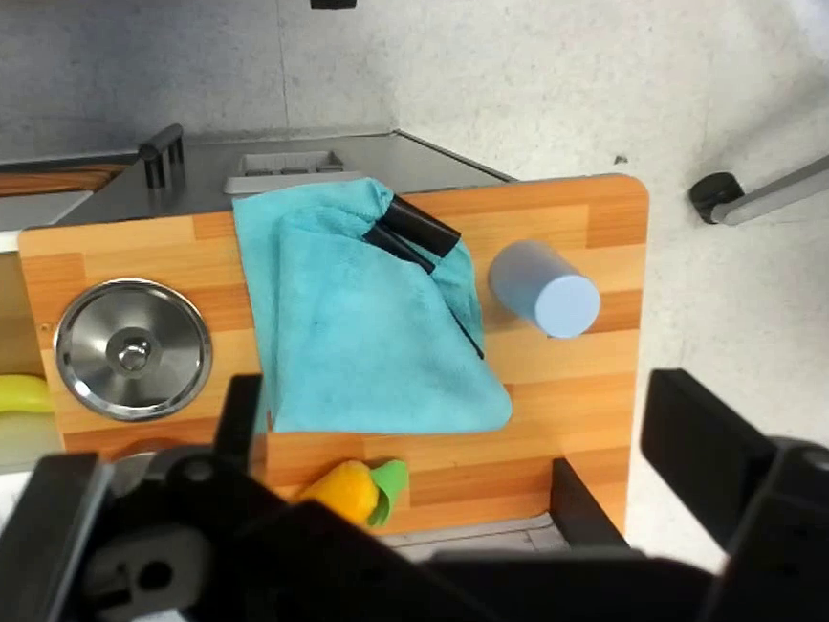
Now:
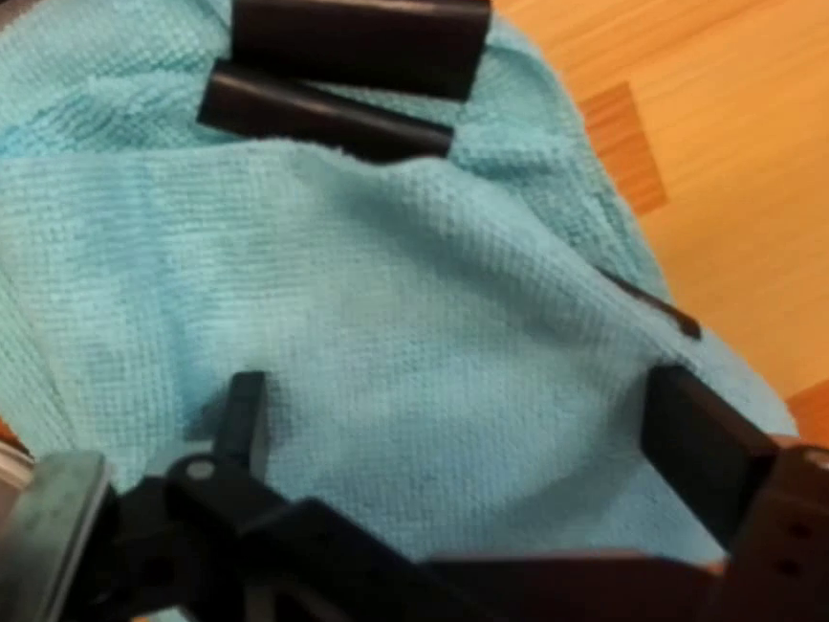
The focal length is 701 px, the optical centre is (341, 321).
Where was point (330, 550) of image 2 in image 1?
on the gripper
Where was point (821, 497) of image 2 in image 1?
on the gripper
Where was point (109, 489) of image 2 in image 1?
on the gripper
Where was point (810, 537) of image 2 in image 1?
on the gripper
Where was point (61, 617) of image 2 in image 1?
on the gripper
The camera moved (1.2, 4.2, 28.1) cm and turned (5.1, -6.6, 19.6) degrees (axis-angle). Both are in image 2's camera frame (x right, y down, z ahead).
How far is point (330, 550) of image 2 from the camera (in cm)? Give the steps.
In image 1: it moves with the camera, so can't triangulate
Estimated depth: about 8.8 cm
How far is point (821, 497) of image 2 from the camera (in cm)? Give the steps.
In image 1: it moves with the camera, so can't triangulate
Estimated depth: about 10.8 cm
